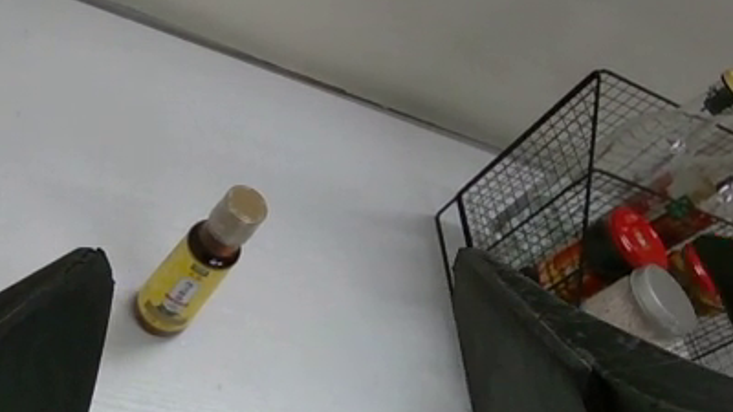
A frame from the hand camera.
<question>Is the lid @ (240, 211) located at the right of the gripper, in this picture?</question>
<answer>no</answer>
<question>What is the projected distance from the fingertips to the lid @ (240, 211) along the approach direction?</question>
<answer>0.175 m in the pointing direction.</answer>
